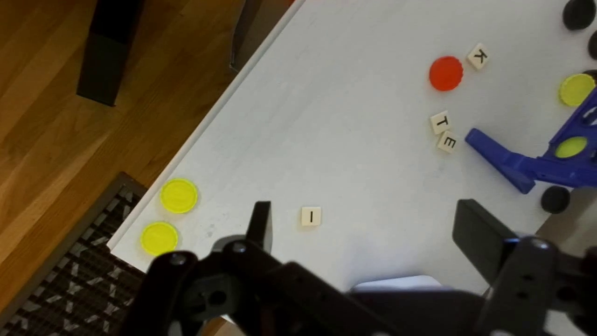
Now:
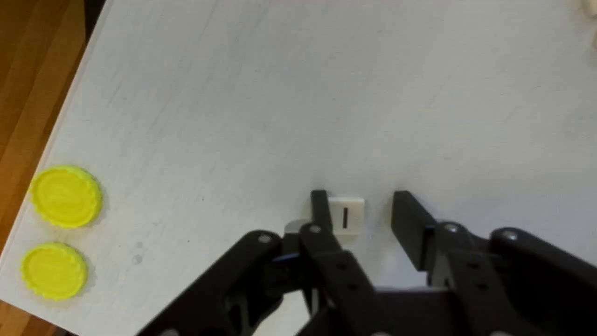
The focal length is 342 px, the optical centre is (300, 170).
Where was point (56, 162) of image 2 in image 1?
[175, 176]
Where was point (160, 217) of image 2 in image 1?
[227, 210]
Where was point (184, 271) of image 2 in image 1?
hidden
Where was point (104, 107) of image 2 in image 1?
[210, 150]
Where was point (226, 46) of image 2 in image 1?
[278, 127]
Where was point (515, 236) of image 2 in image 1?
on the gripper
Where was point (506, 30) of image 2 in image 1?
[402, 135]
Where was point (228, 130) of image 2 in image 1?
[273, 167]
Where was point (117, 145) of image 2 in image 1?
[212, 170]
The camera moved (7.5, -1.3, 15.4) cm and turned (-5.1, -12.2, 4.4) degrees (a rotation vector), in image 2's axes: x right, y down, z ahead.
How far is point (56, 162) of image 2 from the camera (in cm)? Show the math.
In image 1: (175, 176)
Lens distortion: small
With the camera's turn undone = (175, 176) rotated by (5.1, 12.2, -4.4) degrees = (252, 152)
Parallax in x = 252 - 56 = 196 px
Pixels from centre = 252 - 300 = -48 px
Depth = (focal length * move right - pixels from centre * move ahead) / parallax = (342 * 7.5 - (-48) * 15.4) / 196 = (2565 - (-739.2)) / 196 = 3304.2 / 196 = 16.9 cm
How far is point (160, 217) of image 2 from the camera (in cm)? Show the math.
In image 1: (227, 210)
Lens distortion: small
With the camera's turn undone = (227, 210) rotated by (5.1, 12.2, -4.4) degrees = (303, 181)
Parallax in x = 303 - 160 = 143 px
Pixels from centre = 303 - 300 = 3 px
Depth = (focal length * move right - pixels from centre * move ahead) / parallax = (342 * 7.5 - 3 * 15.4) / 143 = (2565 - 46.2) / 143 = 2518.8 / 143 = 17.6 cm
